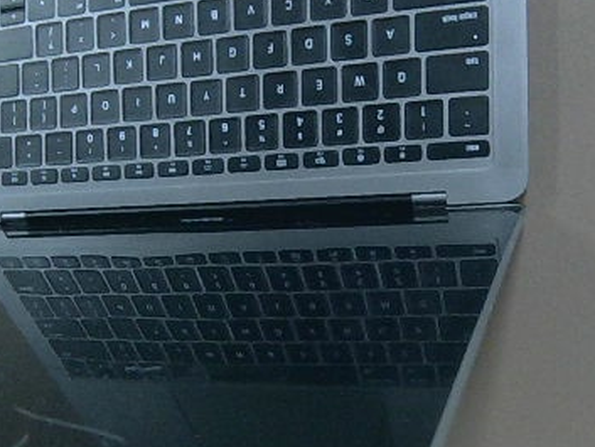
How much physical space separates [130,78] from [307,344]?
221 millimetres

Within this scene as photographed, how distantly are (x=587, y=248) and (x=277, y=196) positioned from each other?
13.7 cm

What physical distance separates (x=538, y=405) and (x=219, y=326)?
15.1 cm

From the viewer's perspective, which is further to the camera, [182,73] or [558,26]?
[182,73]

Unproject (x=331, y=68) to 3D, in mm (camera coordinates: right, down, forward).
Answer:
(15, -68, 348)

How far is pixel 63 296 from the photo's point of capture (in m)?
0.288

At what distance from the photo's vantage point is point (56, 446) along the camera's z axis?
0.178 metres

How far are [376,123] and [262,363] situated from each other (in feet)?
0.527

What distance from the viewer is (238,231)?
1.134ft

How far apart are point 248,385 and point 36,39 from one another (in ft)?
0.937

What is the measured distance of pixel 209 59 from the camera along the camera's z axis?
1.224ft

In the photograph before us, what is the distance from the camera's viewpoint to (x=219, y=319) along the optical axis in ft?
0.798

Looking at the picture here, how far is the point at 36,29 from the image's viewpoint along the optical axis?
0.416m

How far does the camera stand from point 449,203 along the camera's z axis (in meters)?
0.325

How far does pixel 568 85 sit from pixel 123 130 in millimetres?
209

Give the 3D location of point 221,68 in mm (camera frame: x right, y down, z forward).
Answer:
(-35, -72, 370)

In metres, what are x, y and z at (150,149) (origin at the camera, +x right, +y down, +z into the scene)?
(-0.070, -0.036, 0.384)

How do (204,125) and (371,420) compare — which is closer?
(371,420)

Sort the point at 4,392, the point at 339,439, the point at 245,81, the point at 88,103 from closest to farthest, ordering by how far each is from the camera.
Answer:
1. the point at 339,439
2. the point at 4,392
3. the point at 245,81
4. the point at 88,103

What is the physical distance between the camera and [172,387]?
0.658ft

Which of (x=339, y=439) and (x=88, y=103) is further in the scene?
(x=88, y=103)

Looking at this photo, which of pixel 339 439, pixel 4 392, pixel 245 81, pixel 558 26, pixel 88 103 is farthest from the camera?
pixel 88 103

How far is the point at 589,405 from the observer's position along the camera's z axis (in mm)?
306
